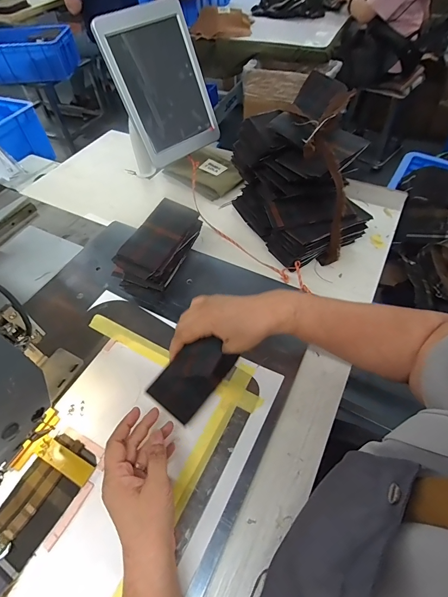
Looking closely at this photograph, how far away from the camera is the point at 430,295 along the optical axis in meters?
0.655

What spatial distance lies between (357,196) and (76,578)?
0.758 meters

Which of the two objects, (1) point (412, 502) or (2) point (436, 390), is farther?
(2) point (436, 390)

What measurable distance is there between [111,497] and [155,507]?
45mm

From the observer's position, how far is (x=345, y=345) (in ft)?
1.261

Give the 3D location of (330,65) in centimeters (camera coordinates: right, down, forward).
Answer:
(48.1, -104.8, 142.4)

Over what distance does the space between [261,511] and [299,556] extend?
0.103 meters

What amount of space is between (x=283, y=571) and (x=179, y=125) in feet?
1.998

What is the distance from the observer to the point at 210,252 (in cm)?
61.5

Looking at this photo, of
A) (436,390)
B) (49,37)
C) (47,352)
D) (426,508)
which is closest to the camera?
(426,508)

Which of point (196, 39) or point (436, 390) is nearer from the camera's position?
point (436, 390)

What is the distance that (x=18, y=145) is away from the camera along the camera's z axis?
1064 millimetres

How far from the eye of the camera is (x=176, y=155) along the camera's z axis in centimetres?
56.7

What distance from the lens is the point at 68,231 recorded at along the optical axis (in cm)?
65.6

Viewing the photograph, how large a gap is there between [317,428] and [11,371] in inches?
13.69

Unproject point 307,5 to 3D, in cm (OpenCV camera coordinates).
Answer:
(41.3, -145.8, 157.1)

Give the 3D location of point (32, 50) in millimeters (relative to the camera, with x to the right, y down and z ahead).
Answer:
(-1080, -1396, 1788)

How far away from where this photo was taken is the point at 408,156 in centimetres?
79.6

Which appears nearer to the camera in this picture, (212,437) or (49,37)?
(212,437)

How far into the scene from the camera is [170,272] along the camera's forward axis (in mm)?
517

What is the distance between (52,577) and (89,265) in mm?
441

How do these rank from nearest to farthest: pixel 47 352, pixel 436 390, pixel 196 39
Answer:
pixel 436 390 < pixel 47 352 < pixel 196 39

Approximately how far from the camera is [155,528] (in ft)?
0.971
